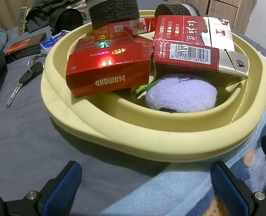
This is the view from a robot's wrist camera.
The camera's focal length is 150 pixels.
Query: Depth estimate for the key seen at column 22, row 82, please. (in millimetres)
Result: 170
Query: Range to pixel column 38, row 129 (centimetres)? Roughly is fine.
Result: 13
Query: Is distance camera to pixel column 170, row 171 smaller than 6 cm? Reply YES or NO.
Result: NO
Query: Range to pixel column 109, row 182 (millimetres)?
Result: 96
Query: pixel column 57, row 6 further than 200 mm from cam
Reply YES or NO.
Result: YES
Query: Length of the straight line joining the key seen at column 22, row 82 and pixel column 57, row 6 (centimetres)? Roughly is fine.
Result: 31
